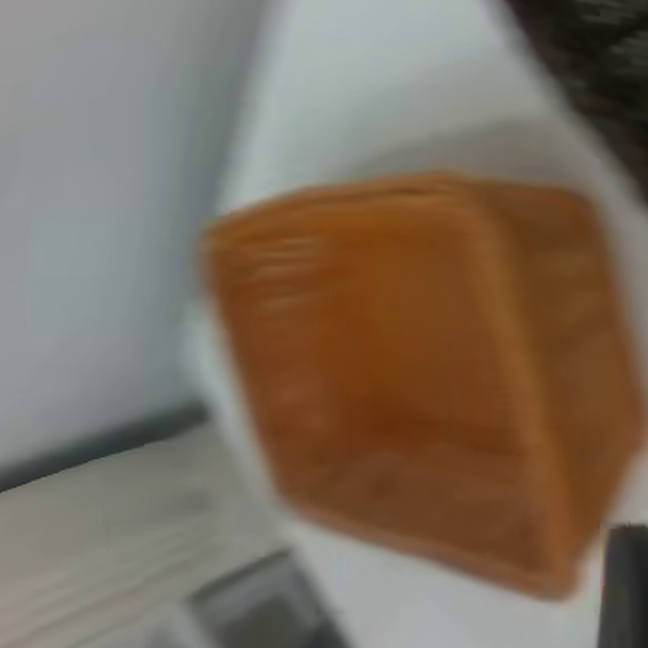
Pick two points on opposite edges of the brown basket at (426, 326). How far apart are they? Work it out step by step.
Real size ~ 19.8 cm
Edges: (388, 181), (484, 575)
Size in the image = sqrt((484 - 388)**2 + (575 - 181)**2) = 406 px
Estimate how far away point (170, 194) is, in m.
0.83
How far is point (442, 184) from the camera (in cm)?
44.2
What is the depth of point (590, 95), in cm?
34.1
